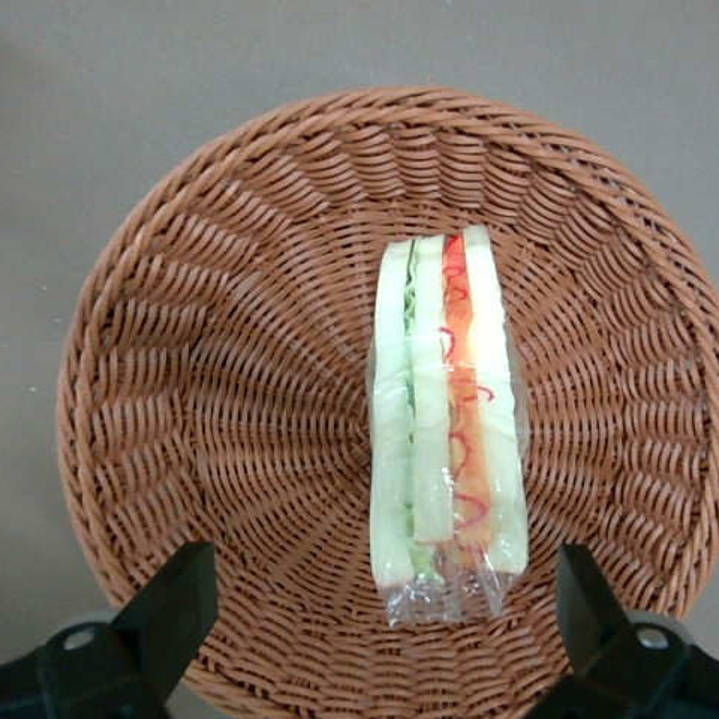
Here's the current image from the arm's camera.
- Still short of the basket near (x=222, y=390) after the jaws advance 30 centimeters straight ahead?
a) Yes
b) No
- b)
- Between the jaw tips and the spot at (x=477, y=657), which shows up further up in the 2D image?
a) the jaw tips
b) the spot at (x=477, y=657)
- a)
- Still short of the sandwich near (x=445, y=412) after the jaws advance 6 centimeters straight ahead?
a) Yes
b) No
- b)
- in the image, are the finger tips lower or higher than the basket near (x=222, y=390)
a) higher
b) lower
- b)
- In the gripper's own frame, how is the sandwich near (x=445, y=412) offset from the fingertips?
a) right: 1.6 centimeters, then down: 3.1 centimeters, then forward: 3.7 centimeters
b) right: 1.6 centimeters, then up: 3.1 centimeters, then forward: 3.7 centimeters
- b)
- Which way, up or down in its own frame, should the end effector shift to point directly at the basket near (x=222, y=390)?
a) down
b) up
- b)
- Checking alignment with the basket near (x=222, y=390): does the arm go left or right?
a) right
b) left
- b)
